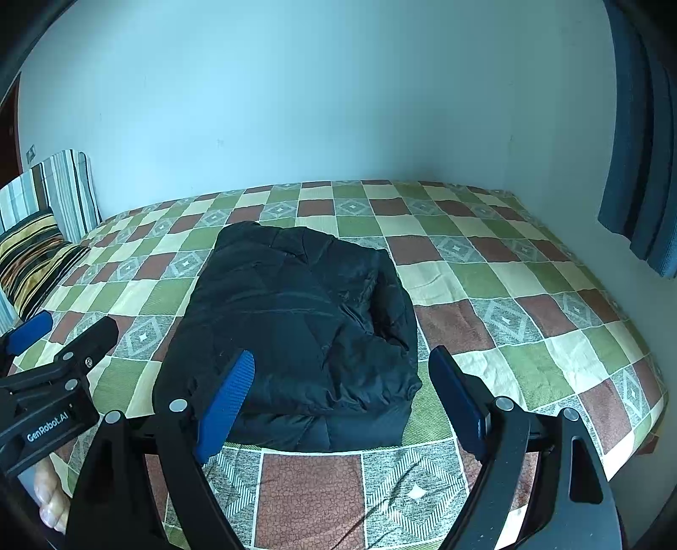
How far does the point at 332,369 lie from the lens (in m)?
0.20

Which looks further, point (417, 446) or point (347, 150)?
point (347, 150)

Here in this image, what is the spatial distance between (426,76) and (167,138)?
95.9cm

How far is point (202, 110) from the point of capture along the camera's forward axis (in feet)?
2.19

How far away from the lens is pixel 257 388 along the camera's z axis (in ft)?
0.60

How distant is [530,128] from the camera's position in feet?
1.99

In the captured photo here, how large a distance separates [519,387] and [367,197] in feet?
2.03

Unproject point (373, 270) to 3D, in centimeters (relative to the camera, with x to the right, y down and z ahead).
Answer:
(3.9, -1.4, 31.8)

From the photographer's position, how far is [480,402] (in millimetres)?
71

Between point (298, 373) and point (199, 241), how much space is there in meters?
0.52

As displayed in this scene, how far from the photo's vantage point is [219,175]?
82.0 centimetres

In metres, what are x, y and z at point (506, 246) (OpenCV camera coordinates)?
(0.385, -0.084, 0.518)

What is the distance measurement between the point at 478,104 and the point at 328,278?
35.11 inches

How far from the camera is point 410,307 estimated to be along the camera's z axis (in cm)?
35.0

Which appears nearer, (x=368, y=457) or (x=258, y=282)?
(x=368, y=457)

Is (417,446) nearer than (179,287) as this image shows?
Yes

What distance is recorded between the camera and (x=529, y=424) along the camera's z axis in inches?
2.19

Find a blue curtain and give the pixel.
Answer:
(639,169)

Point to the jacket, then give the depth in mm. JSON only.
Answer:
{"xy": [296, 313], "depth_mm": 249}
